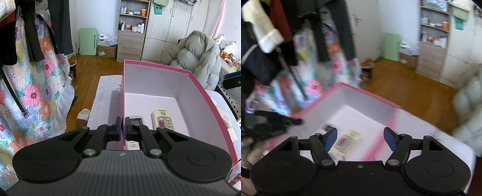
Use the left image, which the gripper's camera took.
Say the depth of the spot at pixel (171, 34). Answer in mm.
1691 mm
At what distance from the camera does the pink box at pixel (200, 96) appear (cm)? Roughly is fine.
24 cm
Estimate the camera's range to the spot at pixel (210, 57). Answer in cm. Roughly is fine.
67 cm
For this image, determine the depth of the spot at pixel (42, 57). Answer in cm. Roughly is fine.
61 cm
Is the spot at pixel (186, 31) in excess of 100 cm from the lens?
Yes
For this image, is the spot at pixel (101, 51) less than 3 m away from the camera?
Yes
